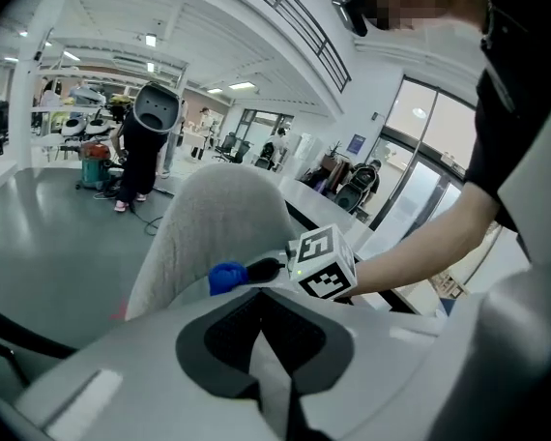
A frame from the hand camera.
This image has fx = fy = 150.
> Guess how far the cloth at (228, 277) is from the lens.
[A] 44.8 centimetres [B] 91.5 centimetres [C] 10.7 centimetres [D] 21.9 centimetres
[D]
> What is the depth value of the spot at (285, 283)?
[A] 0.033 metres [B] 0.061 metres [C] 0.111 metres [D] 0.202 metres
[D]
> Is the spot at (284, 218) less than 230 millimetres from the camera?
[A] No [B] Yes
[A]
